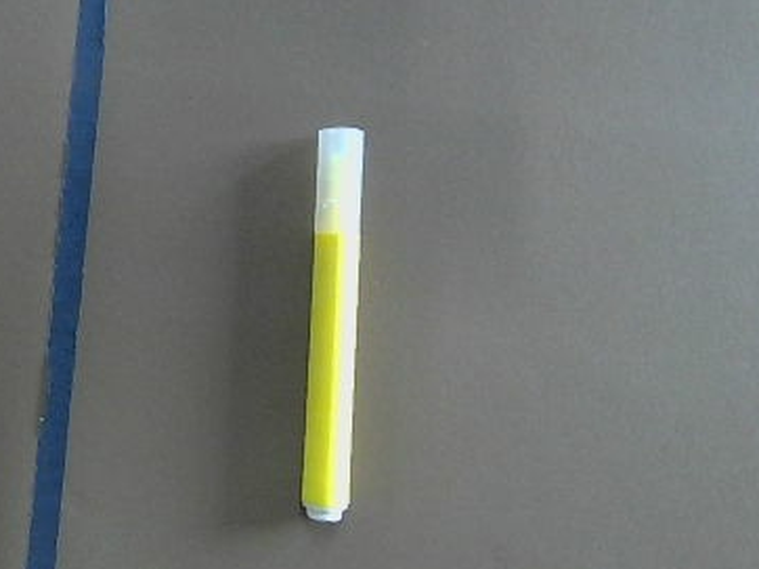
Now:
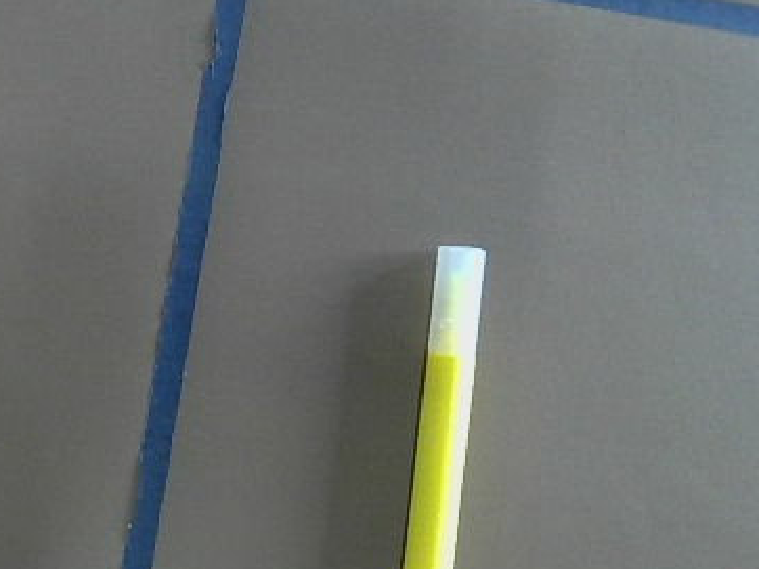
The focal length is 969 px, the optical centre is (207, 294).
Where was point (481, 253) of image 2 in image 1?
[359, 133]
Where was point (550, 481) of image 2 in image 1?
[442, 350]
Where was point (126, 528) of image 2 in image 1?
[38, 421]
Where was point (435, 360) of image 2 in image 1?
[321, 239]
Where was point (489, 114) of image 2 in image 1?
[361, 1]
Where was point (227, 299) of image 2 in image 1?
[120, 196]
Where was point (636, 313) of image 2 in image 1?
[514, 184]
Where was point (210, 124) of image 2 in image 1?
[92, 29]
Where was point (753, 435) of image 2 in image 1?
[635, 293]
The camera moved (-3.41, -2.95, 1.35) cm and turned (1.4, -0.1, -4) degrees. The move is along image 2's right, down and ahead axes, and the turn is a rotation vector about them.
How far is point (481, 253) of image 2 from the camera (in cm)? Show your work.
Match in image 1: (359, 133)
Lens distortion: small
Without the rotation = (359, 133) rotated by (-1.4, 0.1, 4) degrees = (370, 168)
Parallax in x = 370 - 481 = -111 px
Pixels from centre = 370 - 207 = 163 px
Depth = (focal length · move right - pixels from centre · move ahead) / parallax = (969 · (-3.41) - 163 · 1.35) / (-111) = (-3304.29 - 220.05) / (-111) = -3524.34 / (-111) = 31.8 cm
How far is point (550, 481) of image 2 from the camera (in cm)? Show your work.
Match in image 1: (442, 350)
Lens distortion: small
Without the rotation = (442, 350) rotated by (-1.4, 0.1, 4) degrees = (439, 390)
Parallax in x = 439 - 550 = -111 px
Pixels from centre = 439 - 207 = 232 px
Depth = (focal length · move right - pixels from centre · move ahead) / parallax = (969 · (-3.41) - 232 · 1.35) / (-111) = (-3304.29 - 313.2) / (-111) = -3617.49 / (-111) = 32.6 cm
